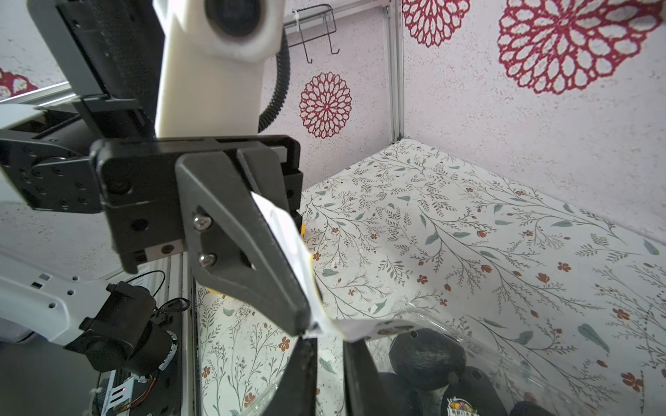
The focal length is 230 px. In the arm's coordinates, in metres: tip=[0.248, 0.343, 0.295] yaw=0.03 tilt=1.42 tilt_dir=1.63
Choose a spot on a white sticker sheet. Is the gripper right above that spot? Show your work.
White sticker sheet: at (284, 231)
Spot straight below the gripper: (331, 336)
Error right in the image: about -0.007 m
Error up in the image: about 0.013 m
Image right, in the arm's axes = (cos(yaw), sin(yaw)) = (cos(0.03), sin(0.03)) = (1.000, 0.030)
Image up, in the arm's axes = (-sin(yaw), cos(yaw)) = (-0.030, 1.000)
Move = error right * image right + error up * image up = -0.007 * (1.000, 0.030) + 0.013 * (-0.030, 1.000) = (-0.007, 0.013) m
Goal = tip + move = (0.248, 0.343) + (-0.007, 0.013) = (0.241, 0.356) m
Length of the move = sqrt((-0.007)^2 + 0.013^2) = 0.015 m
Lined up (within 0.02 m)? 0.015 < 0.02, so yes
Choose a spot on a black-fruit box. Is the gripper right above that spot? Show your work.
Black-fruit box: at (425, 356)
Spot straight below the gripper: (331, 336)
Error right in the image: about 0.061 m
Error up in the image: about 0.072 m (measured parallel to the ground, though from here the point appears below the landing spot)
Image right, in the arm's axes = (cos(yaw), sin(yaw)) = (cos(0.03), sin(0.03)) = (1.000, 0.030)
Image up, in the arm's axes = (-sin(yaw), cos(yaw)) = (-0.030, 1.000)
Move = error right * image right + error up * image up = 0.061 * (1.000, 0.030) + 0.072 * (-0.030, 1.000) = (0.059, 0.074) m
Goal = tip + move = (0.248, 0.343) + (0.059, 0.074) = (0.307, 0.417) m
Length of the move = sqrt(0.059^2 + 0.074^2) = 0.095 m
Lined up (within 0.02 m)? 0.095 >= 0.02, so no
